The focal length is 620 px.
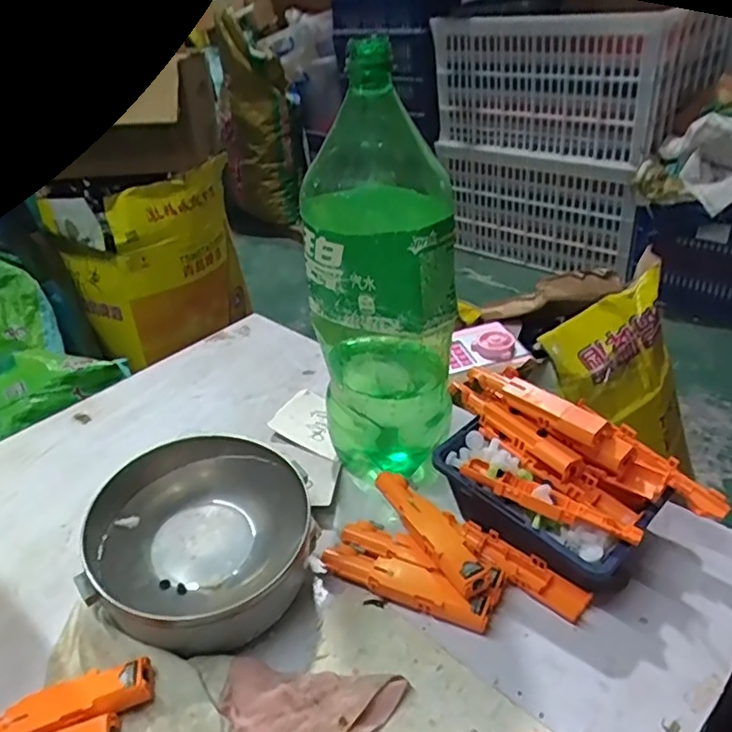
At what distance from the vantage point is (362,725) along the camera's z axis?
13.95 inches

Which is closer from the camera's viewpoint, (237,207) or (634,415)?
(634,415)

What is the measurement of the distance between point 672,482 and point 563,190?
5.006 feet

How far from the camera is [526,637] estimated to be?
398mm

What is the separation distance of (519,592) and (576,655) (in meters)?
0.05

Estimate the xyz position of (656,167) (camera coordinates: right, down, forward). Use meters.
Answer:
(0.706, -0.484, 1.520)

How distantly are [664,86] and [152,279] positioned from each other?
1210mm

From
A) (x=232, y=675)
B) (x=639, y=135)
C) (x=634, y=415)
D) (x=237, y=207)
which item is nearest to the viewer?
(x=232, y=675)

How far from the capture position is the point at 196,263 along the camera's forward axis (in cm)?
110.9

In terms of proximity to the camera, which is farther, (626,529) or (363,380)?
(363,380)

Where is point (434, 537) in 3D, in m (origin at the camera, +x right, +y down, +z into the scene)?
(0.048, 0.119, 0.434)

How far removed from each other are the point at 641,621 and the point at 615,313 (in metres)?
0.31

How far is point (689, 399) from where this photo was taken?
4.990 ft

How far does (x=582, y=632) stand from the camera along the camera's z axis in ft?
1.31

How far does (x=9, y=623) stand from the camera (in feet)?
1.42

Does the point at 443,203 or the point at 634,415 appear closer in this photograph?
the point at 443,203

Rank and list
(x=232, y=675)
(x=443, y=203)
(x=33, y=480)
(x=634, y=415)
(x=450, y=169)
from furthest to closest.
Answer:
(x=450, y=169) > (x=634, y=415) > (x=33, y=480) > (x=443, y=203) > (x=232, y=675)

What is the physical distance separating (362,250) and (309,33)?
6.366 ft

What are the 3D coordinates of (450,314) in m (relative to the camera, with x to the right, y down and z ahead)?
(0.058, -0.036, 0.433)

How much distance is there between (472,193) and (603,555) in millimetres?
1769

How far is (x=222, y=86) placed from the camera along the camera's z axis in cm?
210.4

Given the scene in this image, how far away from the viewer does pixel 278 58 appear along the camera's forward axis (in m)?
2.06

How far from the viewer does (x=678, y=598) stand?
410 millimetres
